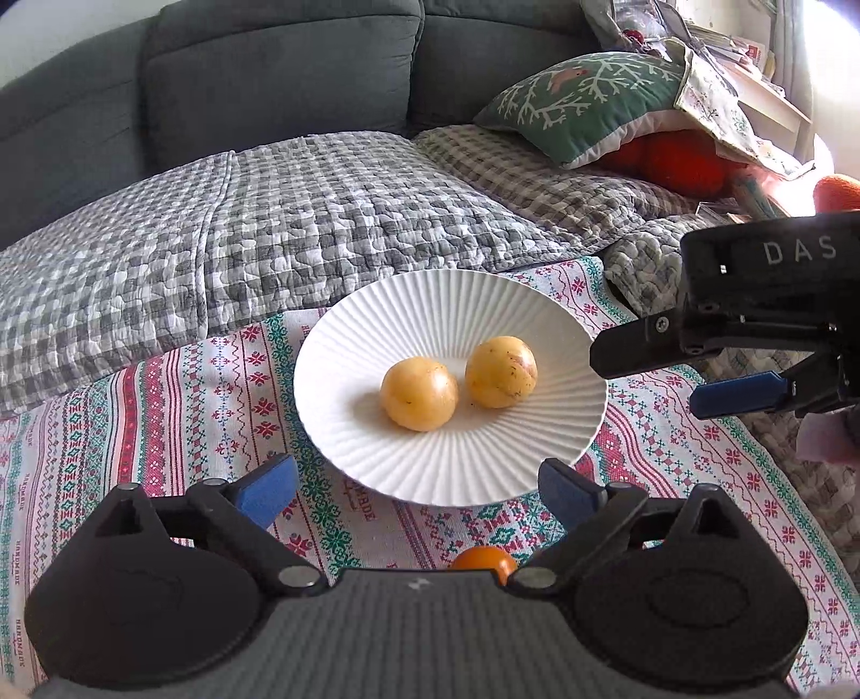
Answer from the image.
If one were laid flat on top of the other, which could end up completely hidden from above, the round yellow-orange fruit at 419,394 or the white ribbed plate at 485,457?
the round yellow-orange fruit
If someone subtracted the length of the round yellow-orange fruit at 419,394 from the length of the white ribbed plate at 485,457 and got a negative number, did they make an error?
yes
